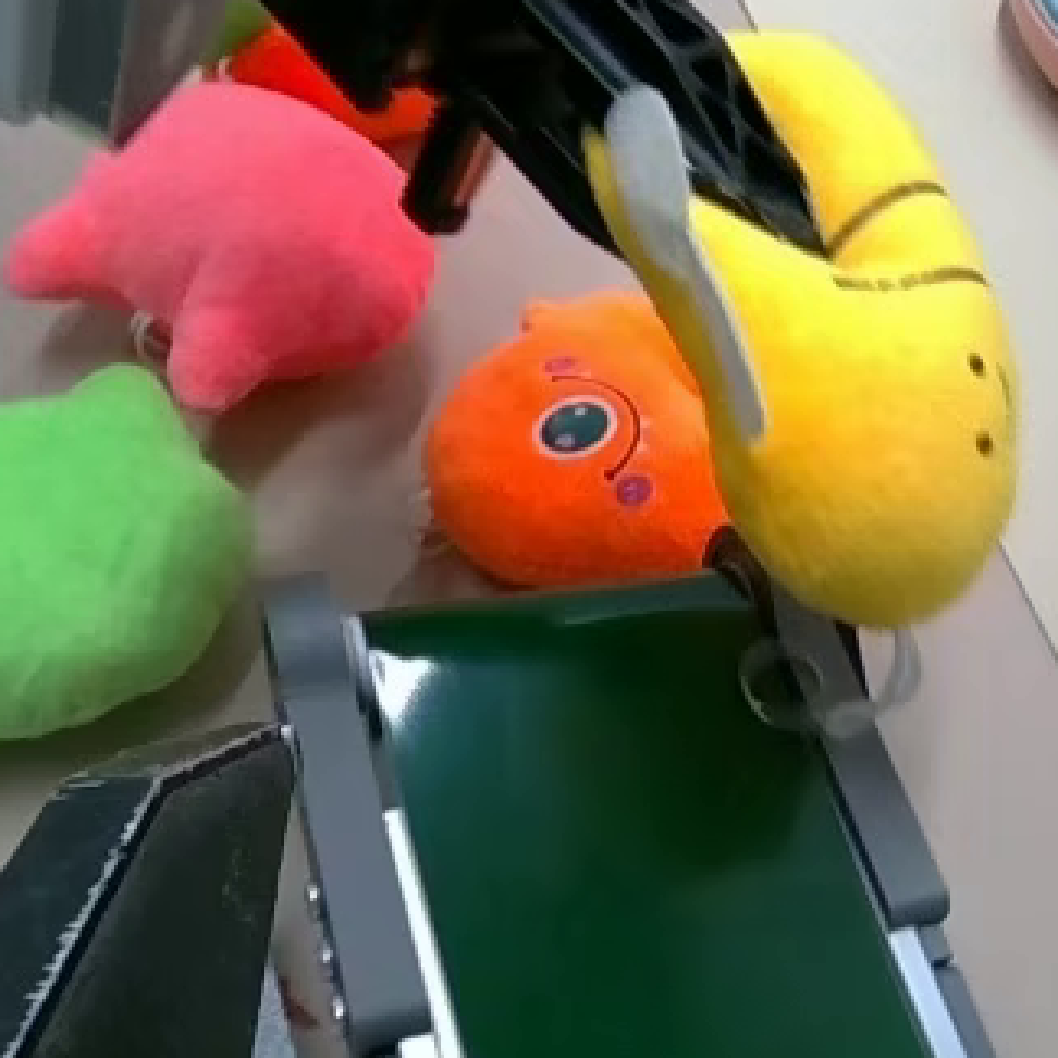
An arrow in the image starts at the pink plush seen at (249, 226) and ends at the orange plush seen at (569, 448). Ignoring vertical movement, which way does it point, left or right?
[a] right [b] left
a
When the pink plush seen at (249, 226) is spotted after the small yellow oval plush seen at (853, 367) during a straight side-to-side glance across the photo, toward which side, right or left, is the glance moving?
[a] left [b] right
a
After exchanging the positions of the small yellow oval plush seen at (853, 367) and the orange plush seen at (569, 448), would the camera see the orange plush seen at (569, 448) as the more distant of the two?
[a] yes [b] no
b
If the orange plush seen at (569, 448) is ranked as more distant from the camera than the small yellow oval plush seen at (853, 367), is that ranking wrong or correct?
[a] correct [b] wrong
a
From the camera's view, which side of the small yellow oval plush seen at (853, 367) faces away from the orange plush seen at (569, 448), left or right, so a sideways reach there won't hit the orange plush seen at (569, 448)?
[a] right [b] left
a
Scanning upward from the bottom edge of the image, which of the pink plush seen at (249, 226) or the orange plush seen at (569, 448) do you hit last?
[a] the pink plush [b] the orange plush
a
